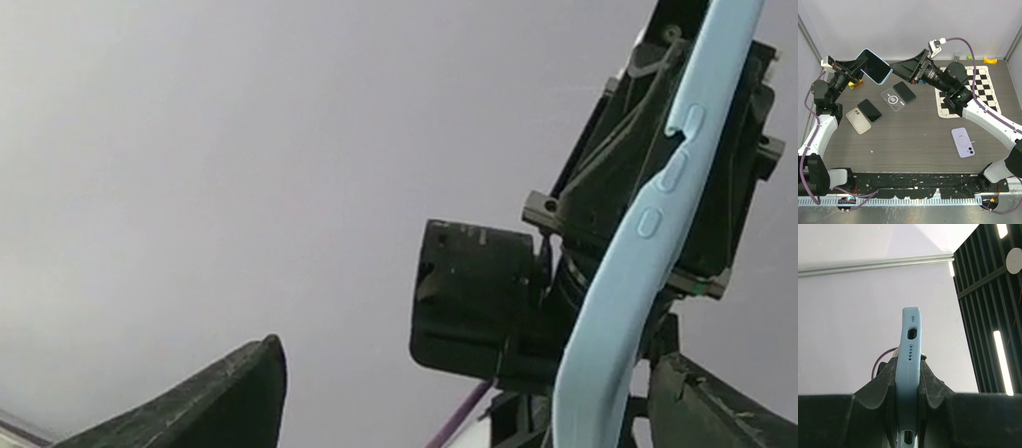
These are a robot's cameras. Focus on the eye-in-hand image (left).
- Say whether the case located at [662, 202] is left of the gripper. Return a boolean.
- false
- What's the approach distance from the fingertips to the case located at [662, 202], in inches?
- approximately 1.8 in
